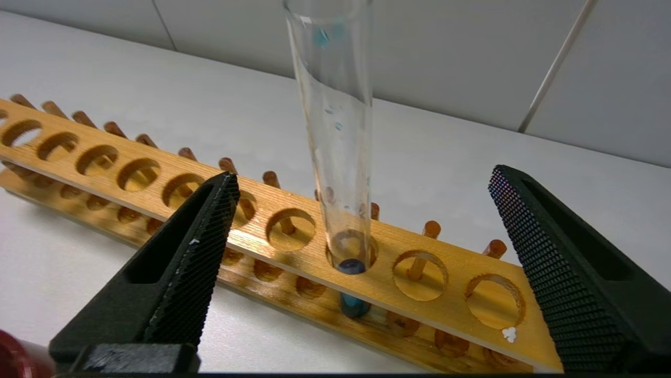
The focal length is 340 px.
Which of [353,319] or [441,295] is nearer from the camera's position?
[441,295]

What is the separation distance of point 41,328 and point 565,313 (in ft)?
0.936

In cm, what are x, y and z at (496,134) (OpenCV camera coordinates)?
(14.1, -5.3, 30.5)

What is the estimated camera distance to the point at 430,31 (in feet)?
0.886

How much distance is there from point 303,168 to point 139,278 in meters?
0.214

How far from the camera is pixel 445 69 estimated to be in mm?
289

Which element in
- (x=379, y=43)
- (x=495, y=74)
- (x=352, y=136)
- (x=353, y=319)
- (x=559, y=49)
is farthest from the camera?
(x=379, y=43)

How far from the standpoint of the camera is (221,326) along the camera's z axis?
0.216 m

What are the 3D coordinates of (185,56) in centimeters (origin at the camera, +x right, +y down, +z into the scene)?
(-18.0, -16.1, 40.0)

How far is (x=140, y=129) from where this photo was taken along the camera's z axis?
0.327 m

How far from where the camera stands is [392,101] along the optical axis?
33.8 cm

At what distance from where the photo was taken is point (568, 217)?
95 mm

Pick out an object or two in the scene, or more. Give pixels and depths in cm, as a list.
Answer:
- wooden rack (252, 225): 15.7 cm

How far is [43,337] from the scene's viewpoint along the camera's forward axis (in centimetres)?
21.3

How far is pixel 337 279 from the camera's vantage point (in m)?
0.142

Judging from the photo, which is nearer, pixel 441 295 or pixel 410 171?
pixel 441 295

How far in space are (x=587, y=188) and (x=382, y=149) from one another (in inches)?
6.49

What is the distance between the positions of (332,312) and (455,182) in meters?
0.145
